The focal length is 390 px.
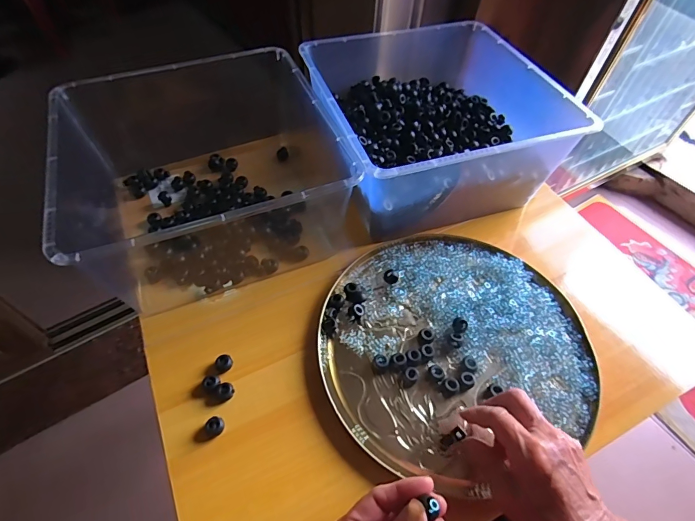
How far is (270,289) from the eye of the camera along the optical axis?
18.79 inches

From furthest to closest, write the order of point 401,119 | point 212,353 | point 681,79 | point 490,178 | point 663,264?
1. point 663,264
2. point 681,79
3. point 401,119
4. point 490,178
5. point 212,353

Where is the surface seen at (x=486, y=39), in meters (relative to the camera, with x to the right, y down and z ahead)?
(0.216, -0.344, 0.612)

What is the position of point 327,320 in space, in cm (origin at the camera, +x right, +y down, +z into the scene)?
(-2.3, 6.7, 44.4)

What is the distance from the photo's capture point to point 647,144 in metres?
1.266

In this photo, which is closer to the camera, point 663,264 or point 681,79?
point 681,79

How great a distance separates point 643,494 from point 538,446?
0.850 meters

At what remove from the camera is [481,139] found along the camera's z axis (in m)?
0.585

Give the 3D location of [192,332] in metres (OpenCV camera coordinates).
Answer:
(-0.173, 0.081, 0.440)

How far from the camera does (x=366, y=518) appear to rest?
0.308m

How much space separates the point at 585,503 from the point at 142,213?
1.920 feet

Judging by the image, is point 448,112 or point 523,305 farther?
point 448,112

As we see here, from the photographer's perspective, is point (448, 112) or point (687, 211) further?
point (687, 211)

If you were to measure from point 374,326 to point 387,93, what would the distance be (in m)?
0.343

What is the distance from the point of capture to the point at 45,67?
5.192 ft

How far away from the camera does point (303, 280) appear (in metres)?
0.487

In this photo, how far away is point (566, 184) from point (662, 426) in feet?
2.101

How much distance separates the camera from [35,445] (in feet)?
2.772

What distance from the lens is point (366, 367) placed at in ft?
1.404

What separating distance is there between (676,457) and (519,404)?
0.833 m

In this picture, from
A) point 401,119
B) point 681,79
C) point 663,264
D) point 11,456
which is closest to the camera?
point 401,119

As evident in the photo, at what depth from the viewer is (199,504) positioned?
0.349 metres

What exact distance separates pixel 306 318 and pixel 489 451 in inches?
9.04
